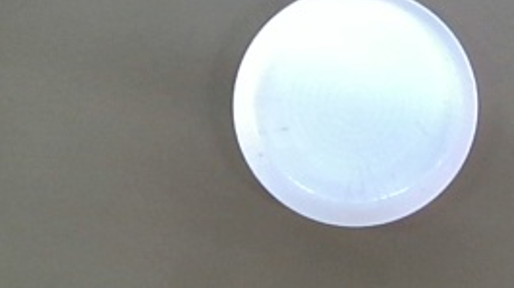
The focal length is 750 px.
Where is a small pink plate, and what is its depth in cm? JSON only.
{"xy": [354, 105], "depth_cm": 57.6}
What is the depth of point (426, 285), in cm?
60.1
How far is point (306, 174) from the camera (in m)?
0.586
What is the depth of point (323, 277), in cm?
60.2
